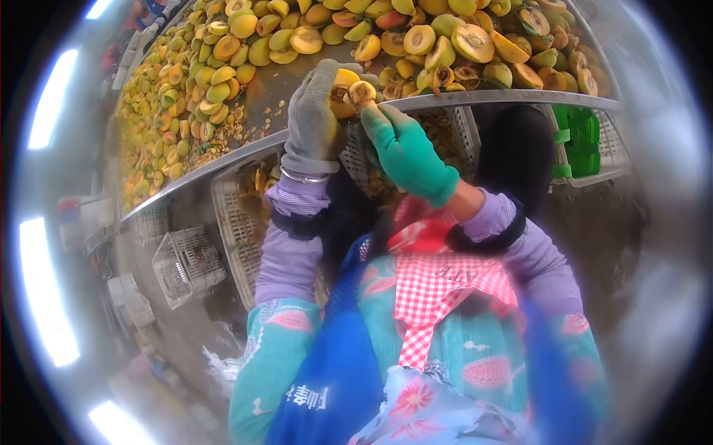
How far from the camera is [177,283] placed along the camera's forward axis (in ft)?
3.76

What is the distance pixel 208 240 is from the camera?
3.662 ft

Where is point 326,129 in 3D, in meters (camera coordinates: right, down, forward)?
(-0.043, -0.098, 0.228)

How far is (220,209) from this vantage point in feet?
2.32

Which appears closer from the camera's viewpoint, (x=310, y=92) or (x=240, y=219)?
(x=310, y=92)

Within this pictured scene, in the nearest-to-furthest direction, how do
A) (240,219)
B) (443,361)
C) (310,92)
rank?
1. (443,361)
2. (310,92)
3. (240,219)

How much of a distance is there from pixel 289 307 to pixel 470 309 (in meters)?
0.21

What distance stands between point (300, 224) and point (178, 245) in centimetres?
108.5

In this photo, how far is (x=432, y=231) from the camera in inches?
15.19

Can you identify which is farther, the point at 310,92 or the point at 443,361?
the point at 310,92

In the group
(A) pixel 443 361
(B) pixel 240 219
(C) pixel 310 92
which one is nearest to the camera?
(A) pixel 443 361

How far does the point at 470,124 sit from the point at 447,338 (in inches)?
17.87

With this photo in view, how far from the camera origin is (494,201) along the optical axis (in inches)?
9.05

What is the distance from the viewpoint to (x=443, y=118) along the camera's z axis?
0.68 metres

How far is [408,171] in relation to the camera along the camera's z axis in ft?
0.70

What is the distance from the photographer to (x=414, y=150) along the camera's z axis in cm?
20.9

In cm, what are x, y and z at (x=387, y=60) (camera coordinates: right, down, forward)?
(3.9, -30.3, 35.1)

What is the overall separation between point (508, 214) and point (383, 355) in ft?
0.67

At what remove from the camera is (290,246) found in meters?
0.29

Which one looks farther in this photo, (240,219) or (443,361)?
(240,219)

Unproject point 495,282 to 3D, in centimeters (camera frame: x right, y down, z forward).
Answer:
(12.6, 6.1, 19.1)

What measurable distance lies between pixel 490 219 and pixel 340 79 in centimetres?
23.5

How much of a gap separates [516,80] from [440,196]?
0.27 m
